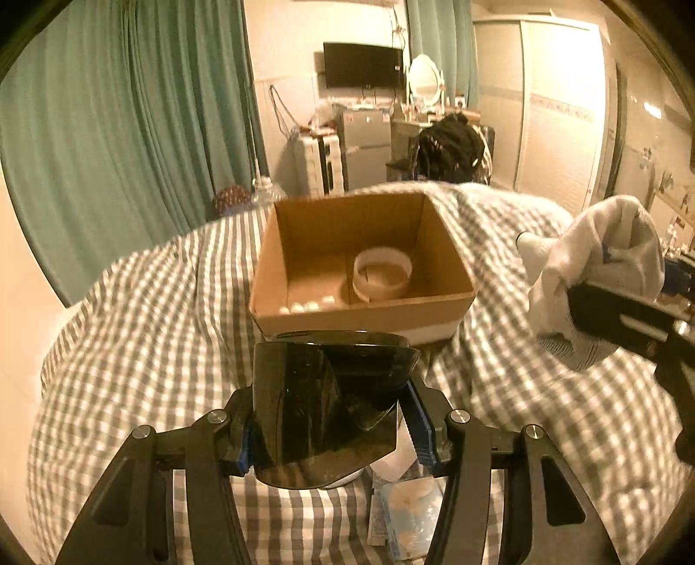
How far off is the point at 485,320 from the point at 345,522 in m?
0.273

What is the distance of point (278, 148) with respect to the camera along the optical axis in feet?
6.291

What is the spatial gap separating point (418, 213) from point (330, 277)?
16.2 centimetres

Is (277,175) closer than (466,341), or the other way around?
(466,341)

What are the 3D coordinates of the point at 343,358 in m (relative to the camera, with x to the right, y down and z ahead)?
(0.002, 0.019, 0.081)

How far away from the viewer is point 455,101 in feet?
6.447

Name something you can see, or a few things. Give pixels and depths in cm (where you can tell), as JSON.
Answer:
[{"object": "flat plastic packet", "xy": [408, 512], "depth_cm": 16.0}, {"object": "small fridge", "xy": [365, 147], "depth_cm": 176.9}, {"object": "dark tinted visor", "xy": [325, 405], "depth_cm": 7.4}, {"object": "open cardboard box", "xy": [447, 300], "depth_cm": 23.5}, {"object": "TV", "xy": [363, 63]}, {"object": "checked bed cover", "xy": [151, 330], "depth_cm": 26.0}]

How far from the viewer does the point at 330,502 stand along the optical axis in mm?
182

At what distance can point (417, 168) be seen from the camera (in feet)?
4.281

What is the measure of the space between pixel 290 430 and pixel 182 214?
2.378 m

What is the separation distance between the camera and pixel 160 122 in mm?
1400

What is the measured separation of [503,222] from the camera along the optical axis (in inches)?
15.72

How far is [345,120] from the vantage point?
5.237 ft

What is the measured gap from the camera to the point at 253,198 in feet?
4.986

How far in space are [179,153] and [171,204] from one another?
424 millimetres

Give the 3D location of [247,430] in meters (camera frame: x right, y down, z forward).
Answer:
(-0.027, 0.041, 0.072)

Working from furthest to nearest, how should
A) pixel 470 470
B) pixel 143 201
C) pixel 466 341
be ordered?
pixel 143 201
pixel 466 341
pixel 470 470

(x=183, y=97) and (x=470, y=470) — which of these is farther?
(x=183, y=97)
